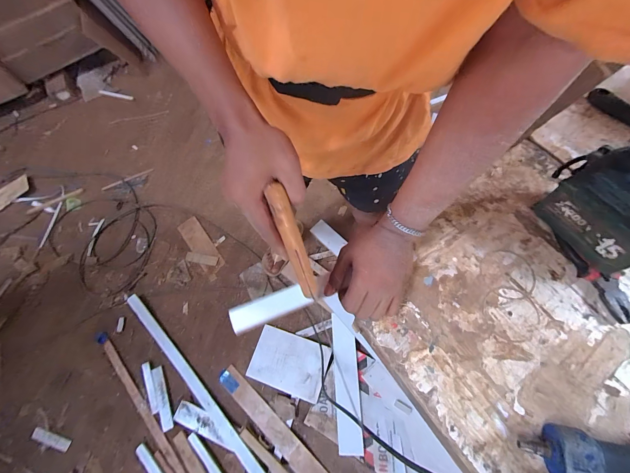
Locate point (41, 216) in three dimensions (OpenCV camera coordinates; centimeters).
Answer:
(-142.8, -10.6, 146.8)

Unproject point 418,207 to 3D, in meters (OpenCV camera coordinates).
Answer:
(0.126, -0.035, 0.342)

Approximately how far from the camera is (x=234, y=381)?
3.604ft

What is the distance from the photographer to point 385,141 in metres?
0.46

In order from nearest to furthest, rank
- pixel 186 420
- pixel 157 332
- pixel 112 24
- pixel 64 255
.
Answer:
pixel 186 420 < pixel 157 332 < pixel 64 255 < pixel 112 24

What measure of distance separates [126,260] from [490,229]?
1.47 metres

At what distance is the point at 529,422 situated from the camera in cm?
34.3

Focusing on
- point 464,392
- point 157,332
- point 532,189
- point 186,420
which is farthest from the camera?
point 157,332

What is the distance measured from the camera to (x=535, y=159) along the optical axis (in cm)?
48.6

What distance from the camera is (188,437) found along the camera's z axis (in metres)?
1.01

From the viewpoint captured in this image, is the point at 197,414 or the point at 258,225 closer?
the point at 258,225

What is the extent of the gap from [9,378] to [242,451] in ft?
3.22

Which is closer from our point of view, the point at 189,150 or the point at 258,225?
the point at 258,225

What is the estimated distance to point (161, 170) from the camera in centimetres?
157.1

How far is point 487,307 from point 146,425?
4.129ft

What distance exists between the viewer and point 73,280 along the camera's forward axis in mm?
1299

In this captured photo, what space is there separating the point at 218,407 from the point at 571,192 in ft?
3.96

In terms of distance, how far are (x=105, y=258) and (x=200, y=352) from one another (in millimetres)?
687

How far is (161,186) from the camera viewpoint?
1530 millimetres

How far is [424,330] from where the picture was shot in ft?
1.29

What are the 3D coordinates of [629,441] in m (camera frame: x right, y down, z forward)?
(0.364, 0.237, 0.325)

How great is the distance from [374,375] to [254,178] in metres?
0.96
